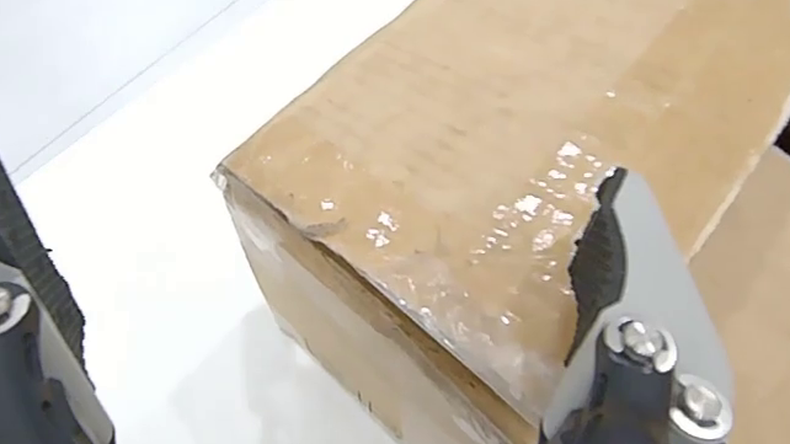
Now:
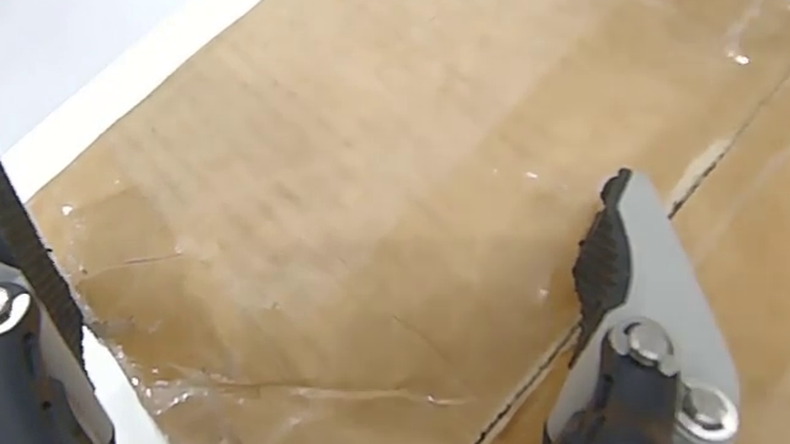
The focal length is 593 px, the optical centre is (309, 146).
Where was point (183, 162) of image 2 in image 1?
[368, 130]
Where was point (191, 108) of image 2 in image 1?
[365, 90]
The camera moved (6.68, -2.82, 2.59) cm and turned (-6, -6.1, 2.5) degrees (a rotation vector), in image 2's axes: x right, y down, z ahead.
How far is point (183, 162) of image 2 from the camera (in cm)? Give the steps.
In image 1: (368, 130)
Lens distortion: small
Without the rotation = (368, 130) rotated by (6, 6.1, -2.5) degrees = (431, 63)
Shift in x = 431 − 183 = 248 px
Pixels from centre = 431 − 309 = 122 px
Depth = (focal length × move right − pixels from centre × move ahead) / shift = (593 × 6.68 − 122 × 2.59) / 248 = (3961.24 − 315.98) / 248 = 3645.26 / 248 = 14.7 cm
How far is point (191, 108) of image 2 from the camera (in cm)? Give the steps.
In image 1: (365, 90)
Lens distortion: small
Without the rotation = (365, 90) rotated by (6, 6.1, -2.5) degrees = (427, 21)
Shift in x = 427 − 191 = 236 px
Pixels from centre = 427 − 309 = 118 px
Depth = (focal length × move right − pixels from centre × move ahead) / shift = (593 × 6.68 − 118 × 2.59) / 236 = (3961.24 − 305.62) / 236 = 3655.62 / 236 = 15.5 cm
